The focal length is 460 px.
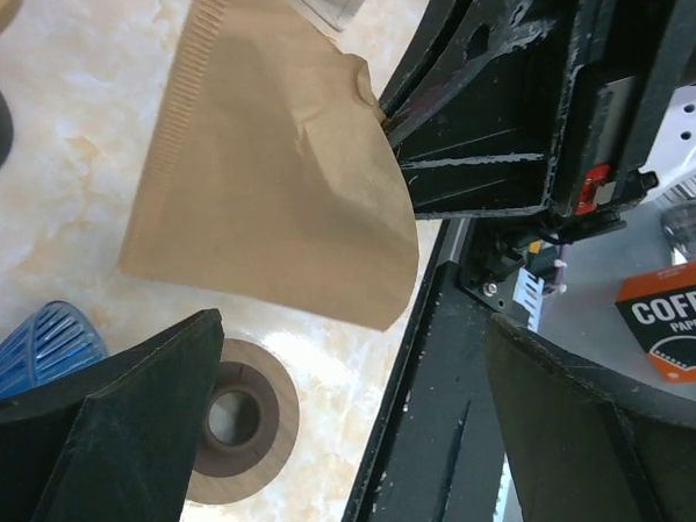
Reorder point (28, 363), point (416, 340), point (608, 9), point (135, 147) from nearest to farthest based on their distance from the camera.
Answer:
point (608, 9), point (28, 363), point (135, 147), point (416, 340)

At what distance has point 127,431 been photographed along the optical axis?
88 millimetres

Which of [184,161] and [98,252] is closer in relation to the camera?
[184,161]

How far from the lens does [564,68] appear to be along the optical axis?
0.123m

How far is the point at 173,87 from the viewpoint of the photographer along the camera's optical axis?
0.117 meters

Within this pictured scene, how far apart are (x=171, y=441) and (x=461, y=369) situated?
33.5cm

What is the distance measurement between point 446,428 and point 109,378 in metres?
0.340

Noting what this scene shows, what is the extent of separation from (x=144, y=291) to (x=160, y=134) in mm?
193

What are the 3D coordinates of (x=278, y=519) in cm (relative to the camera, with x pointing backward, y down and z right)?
(-29.4, 17.0, -4.6)

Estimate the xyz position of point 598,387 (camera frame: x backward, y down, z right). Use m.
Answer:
(-0.085, 0.024, 0.047)

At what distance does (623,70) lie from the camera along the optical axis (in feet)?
0.397

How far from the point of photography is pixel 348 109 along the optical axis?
0.132 meters

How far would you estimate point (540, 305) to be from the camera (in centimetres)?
49.1

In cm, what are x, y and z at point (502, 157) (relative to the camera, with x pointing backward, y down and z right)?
(-14.7, -3.4, 5.0)

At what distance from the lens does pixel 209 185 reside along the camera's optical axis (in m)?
0.136

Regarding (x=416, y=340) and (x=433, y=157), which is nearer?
(x=433, y=157)

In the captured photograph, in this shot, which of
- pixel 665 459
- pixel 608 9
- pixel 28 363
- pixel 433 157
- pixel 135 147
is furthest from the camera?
pixel 135 147

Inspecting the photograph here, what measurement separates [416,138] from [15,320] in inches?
9.66

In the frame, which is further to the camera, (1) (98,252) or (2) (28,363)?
(1) (98,252)

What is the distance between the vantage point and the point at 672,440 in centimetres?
6.0

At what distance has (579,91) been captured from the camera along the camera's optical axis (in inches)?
4.97

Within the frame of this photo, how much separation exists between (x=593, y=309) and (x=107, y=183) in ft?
1.714

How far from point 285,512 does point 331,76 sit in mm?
281
